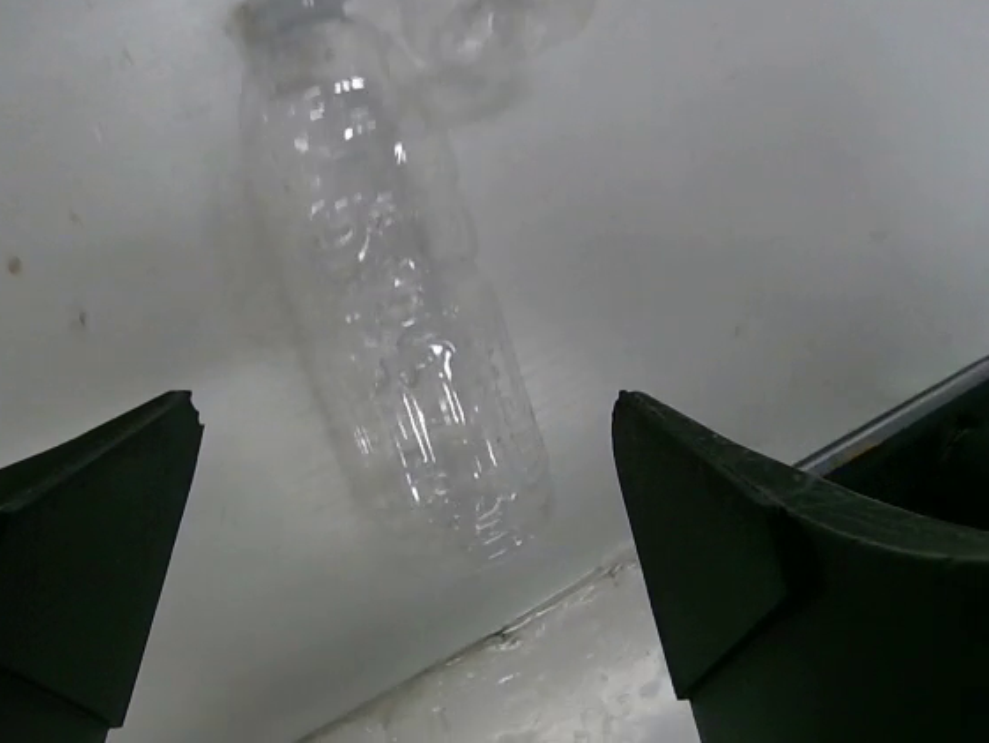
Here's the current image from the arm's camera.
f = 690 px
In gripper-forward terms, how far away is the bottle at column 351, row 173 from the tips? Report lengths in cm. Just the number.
11.6
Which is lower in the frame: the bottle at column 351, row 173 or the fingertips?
the fingertips
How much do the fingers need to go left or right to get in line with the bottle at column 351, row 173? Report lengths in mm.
22 to the left
